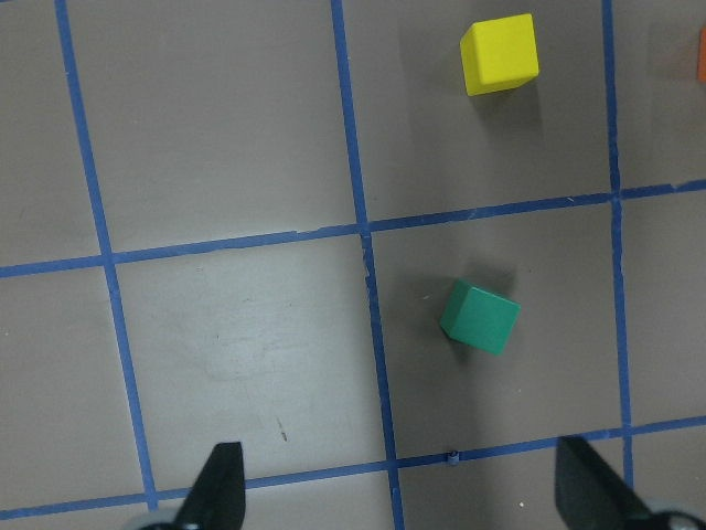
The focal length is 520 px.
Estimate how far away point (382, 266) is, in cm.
48.2
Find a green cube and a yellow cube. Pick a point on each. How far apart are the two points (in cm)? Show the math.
Green cube: pixel (479, 319), depth ≈ 43.6 cm
Yellow cube: pixel (499, 49), depth ≈ 41.3 cm
Difference in the image plane ≈ 21.9 cm
Depth difference = 43.6 - 41.3 = 2.3 cm
Distance = sqrt(difference in the image plane^2 + depth difference^2) = sqrt(21.9^2 + 2.3^2) = 22.0 cm
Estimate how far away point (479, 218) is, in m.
0.48
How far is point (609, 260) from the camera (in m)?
0.49
